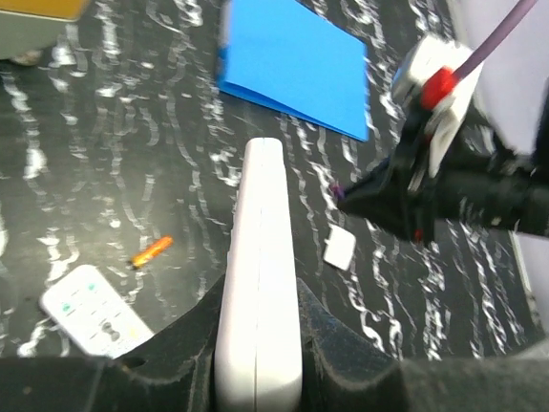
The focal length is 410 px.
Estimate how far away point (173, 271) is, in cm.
40.4
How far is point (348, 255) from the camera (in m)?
0.520
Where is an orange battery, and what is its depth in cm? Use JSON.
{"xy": [161, 244], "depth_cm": 39.4}
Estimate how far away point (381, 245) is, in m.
0.557
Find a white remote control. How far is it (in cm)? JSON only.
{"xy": [83, 303], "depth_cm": 33.8}
